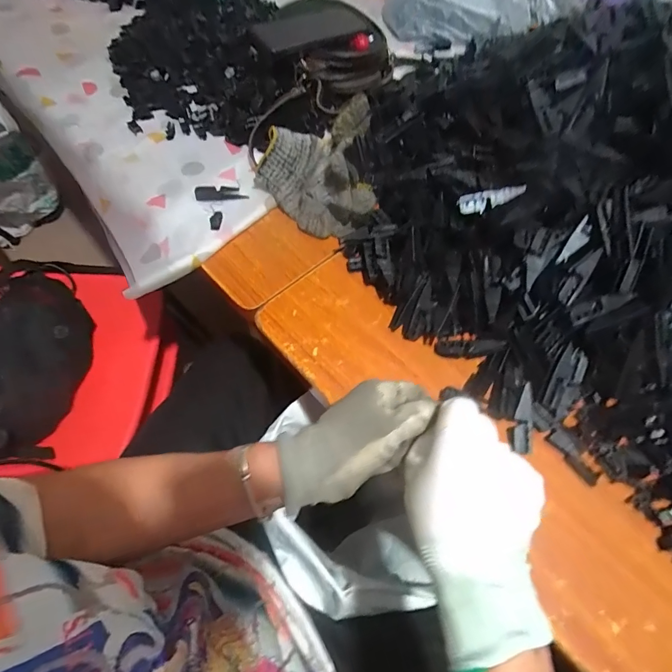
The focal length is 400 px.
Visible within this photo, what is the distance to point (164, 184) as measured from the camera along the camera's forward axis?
0.520 m

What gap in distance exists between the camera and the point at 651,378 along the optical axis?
357 millimetres

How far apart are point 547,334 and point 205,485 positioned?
0.340 m

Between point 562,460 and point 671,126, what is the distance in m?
0.305

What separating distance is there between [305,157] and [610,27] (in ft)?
1.125

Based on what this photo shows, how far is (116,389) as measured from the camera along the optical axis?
629 mm

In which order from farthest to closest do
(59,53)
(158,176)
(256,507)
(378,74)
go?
1. (59,53)
2. (378,74)
3. (158,176)
4. (256,507)

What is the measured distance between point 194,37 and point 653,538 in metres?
0.886

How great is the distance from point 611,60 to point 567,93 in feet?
0.131

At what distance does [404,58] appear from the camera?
26.16 inches

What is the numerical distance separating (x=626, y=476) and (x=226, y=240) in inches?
18.85

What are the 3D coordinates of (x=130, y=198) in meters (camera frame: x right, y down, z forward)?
(-0.265, -0.178, 0.514)

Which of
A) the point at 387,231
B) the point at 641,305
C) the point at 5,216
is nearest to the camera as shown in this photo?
the point at 641,305

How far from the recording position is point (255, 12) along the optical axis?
2.256ft

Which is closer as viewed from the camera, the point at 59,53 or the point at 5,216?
the point at 59,53

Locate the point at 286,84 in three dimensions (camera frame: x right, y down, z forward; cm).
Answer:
(-7.0, -35.9, 56.9)

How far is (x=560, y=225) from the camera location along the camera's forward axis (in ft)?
1.229

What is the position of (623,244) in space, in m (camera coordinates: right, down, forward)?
(0.268, -0.085, 0.371)

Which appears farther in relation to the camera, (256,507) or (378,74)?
(378,74)

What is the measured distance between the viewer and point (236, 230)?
1.600ft

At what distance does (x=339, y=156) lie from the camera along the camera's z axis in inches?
19.44

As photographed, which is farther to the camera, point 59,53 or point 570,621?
point 59,53

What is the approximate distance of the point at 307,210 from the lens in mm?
481
